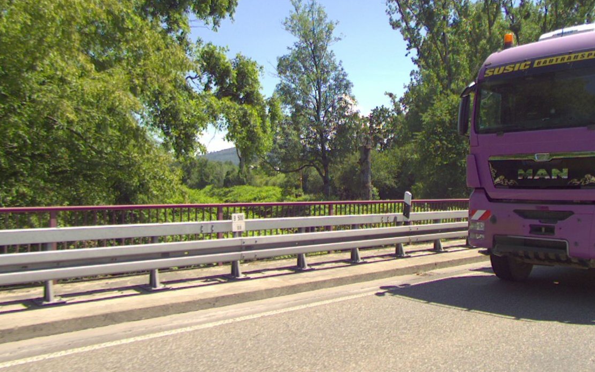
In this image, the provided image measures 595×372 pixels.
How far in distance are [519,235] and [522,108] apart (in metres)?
2.53

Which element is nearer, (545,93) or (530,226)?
(530,226)

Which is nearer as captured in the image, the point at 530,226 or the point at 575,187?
the point at 575,187

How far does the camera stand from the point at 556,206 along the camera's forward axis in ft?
24.4

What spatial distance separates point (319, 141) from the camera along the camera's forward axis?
193ft

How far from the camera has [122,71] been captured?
1291 cm

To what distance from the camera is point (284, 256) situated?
959cm

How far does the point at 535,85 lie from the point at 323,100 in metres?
51.7

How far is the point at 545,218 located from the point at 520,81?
2.79m

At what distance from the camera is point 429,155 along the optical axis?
55.4m

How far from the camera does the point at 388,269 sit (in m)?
9.02

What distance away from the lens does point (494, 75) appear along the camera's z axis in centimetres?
828

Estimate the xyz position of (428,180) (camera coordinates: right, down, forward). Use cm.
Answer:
(1502, -64, 6208)

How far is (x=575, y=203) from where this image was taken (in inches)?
283

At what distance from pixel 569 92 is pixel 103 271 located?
7.97 meters

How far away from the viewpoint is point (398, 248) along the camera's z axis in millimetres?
10595

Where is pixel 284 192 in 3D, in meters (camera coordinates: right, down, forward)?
(-1.72, 0.81, 71.15)

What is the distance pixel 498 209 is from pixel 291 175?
62.2m

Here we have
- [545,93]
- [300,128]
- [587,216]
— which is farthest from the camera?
[300,128]

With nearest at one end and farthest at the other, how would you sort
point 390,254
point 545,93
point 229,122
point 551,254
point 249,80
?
point 551,254 < point 545,93 < point 390,254 < point 229,122 < point 249,80

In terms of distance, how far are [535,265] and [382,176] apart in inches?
2585

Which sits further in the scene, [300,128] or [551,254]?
[300,128]

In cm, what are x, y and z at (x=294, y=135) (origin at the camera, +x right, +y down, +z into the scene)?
(-36, -500, 5438)
